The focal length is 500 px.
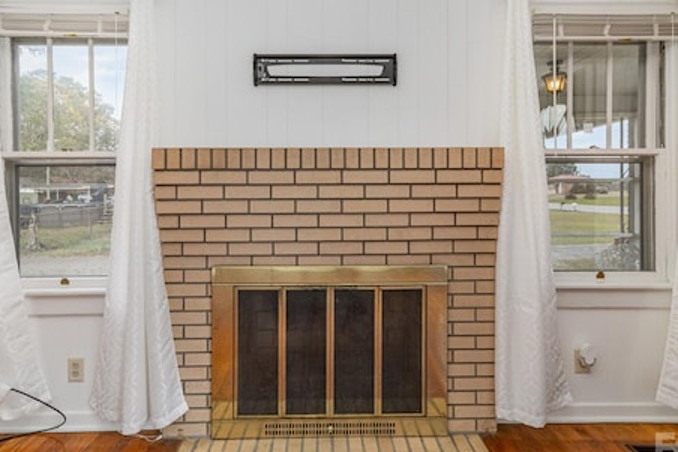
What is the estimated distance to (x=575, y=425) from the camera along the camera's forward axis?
2.48 m

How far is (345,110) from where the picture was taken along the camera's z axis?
2356mm

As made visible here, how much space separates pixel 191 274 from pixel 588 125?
208 centimetres

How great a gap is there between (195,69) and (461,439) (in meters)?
2.11

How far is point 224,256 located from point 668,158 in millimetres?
2220

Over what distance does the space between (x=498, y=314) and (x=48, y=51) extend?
251 cm

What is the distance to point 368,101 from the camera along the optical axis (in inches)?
92.9

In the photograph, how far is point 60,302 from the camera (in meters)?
2.36

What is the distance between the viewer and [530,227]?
2.26m

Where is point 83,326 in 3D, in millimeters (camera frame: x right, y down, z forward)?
(-1218, 475, 2379)

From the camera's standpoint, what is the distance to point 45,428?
7.85 feet

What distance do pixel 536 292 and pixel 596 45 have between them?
129 centimetres

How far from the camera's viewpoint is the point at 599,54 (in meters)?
2.50

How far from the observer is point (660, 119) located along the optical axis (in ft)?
8.25

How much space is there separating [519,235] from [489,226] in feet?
0.45

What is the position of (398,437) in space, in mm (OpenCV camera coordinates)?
(270, 965, 2345)

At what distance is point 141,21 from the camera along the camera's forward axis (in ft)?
7.17

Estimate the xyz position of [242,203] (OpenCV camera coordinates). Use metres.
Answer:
(-0.44, -0.11, 2.27)
